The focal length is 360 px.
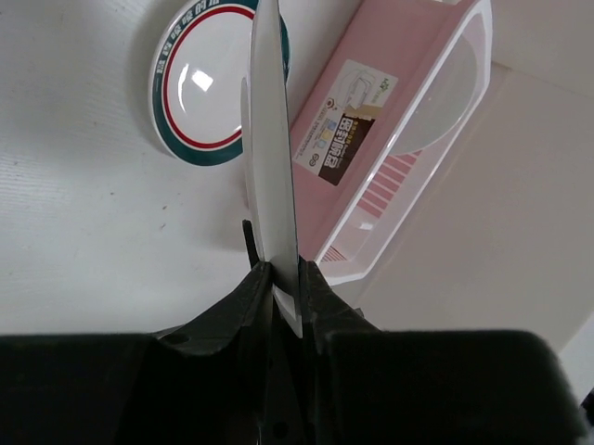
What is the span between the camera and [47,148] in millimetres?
280

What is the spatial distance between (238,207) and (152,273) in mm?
146

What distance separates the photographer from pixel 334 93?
0.47 meters

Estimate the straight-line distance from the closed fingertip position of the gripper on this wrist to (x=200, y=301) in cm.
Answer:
48.0

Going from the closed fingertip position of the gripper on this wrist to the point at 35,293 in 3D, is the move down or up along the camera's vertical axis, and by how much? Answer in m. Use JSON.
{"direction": "down", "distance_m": 0.047}

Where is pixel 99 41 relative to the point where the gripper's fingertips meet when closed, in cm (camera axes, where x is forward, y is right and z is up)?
(11.6, -14.2, 15.4)

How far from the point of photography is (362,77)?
1.491 feet

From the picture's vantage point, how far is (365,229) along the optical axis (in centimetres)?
72.4

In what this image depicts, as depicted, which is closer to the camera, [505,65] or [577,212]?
[577,212]

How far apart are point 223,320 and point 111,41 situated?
277mm

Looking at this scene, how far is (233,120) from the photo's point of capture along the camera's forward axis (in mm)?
417

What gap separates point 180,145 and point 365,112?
0.23 m

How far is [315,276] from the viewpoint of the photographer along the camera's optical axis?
4.71 inches

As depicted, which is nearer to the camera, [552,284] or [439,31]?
[439,31]

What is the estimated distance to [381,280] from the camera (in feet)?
3.01

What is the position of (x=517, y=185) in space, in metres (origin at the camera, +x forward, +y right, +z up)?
(0.788, 0.476, 0.092)

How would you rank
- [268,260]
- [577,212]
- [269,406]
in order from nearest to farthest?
1. [268,260]
2. [269,406]
3. [577,212]

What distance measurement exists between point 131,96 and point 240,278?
0.41 metres

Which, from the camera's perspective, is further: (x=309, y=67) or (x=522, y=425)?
(x=309, y=67)

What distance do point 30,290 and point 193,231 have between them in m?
0.19

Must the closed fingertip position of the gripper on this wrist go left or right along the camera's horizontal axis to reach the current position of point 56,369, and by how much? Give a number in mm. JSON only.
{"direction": "left", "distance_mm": 16}

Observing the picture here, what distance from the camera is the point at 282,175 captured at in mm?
128

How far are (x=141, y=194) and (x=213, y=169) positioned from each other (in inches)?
3.72

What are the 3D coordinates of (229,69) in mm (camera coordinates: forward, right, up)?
(370, -72, 163)

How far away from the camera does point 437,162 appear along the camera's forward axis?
0.67 metres

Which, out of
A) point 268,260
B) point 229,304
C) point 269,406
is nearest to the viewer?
point 229,304

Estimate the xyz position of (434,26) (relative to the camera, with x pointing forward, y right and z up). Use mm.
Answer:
(414, 156, 232)
